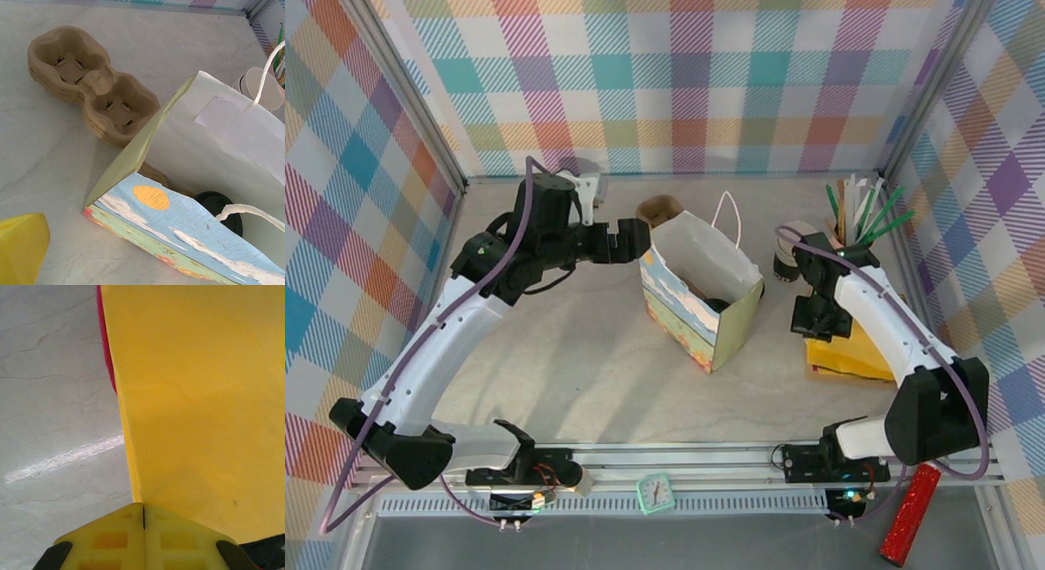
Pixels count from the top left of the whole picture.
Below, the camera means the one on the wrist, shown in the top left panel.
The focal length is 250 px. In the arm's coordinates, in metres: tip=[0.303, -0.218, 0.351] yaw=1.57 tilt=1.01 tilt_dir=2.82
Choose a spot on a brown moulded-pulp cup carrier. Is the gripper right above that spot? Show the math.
Brown moulded-pulp cup carrier: at (87, 83)
Going straight down, the gripper lands at: (71, 252)
Offset right in the picture: about -0.025 m, ignoring height (the point only appears right of the landing spot because of the viewpoint)
Offset up in the picture: about 0.228 m
Picture right, in the arm's axes = (cos(yaw), sin(yaw)) = (cos(1.57), sin(1.57)) = (0.001, 1.000)
Picture up, in the arm's axes = (-sin(yaw), cos(yaw)) = (-1.000, 0.001)
Move = offset right * picture right + offset up * picture up = -0.025 * (0.001, 1.000) + 0.228 * (-1.000, 0.001) = (-0.228, -0.025) m
Goal = tip + move = (0.303, -0.218) + (-0.228, -0.025) = (0.075, -0.243) m
Length of the move = sqrt((-0.228)^2 + (-0.025)^2) = 0.229 m
Lined up (within 0.02 m)? 0.229 >= 0.02, so no
